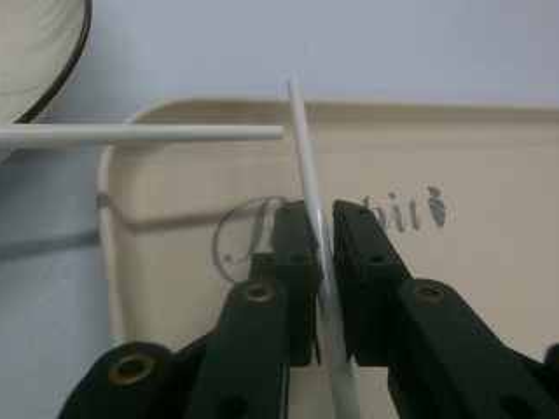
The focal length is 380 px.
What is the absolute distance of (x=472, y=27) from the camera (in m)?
0.27

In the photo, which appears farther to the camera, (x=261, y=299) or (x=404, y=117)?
(x=404, y=117)

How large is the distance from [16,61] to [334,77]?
0.13 metres

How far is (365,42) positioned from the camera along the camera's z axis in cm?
21.2

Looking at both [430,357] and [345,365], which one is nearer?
[430,357]

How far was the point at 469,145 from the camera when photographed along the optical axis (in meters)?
0.19

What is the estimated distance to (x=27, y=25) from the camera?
0.411 ft

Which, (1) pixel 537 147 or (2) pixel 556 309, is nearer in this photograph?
(2) pixel 556 309

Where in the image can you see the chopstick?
(310, 175)

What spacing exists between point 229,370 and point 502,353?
0.04m

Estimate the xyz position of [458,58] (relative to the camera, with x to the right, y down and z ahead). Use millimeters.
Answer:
(114, -96, 238)

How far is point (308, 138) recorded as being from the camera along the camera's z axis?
0.364ft

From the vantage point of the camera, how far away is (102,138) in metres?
0.08

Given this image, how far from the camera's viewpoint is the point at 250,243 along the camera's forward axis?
121 mm

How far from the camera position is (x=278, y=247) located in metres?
0.08

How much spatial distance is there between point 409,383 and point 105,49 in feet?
0.51

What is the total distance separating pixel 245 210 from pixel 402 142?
0.281ft

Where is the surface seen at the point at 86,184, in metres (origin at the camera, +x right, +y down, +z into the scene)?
(-0.059, -0.008, 0.116)
